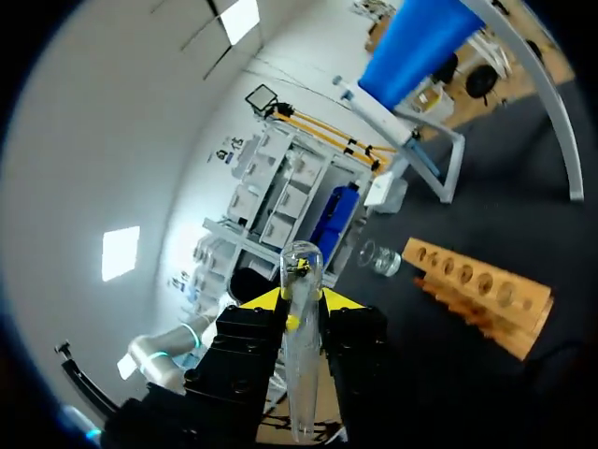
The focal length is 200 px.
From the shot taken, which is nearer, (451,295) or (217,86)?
(451,295)

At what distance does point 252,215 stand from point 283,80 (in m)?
1.906

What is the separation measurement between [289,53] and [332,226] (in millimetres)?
2625

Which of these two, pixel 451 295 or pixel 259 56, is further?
pixel 259 56

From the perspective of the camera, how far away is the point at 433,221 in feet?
1.136

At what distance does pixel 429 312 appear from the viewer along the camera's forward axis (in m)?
0.249

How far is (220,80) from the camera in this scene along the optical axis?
1945mm

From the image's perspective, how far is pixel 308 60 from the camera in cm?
220.7

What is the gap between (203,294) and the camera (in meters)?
1.930

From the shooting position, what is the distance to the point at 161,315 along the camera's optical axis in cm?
249.9

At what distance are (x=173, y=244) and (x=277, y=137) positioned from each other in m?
2.095

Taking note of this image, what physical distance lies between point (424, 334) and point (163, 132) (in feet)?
7.913

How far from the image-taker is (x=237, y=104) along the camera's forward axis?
7.349 feet

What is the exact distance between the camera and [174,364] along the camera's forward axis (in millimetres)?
380

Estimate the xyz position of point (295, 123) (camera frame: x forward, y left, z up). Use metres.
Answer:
(1.627, 0.067, 0.849)

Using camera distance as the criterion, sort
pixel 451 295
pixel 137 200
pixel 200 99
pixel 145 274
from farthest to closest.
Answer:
pixel 145 274 > pixel 200 99 > pixel 137 200 > pixel 451 295

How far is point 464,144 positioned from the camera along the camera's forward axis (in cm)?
29.6

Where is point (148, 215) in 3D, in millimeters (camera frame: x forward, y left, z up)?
(1904, 1940, 39)

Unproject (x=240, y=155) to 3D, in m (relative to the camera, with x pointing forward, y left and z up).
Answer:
(2.299, 0.785, 0.788)

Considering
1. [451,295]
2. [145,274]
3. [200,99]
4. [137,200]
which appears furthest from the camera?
[145,274]

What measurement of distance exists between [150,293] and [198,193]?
6.524 ft

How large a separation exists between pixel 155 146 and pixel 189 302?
7.403 feet

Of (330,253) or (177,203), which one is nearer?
(330,253)
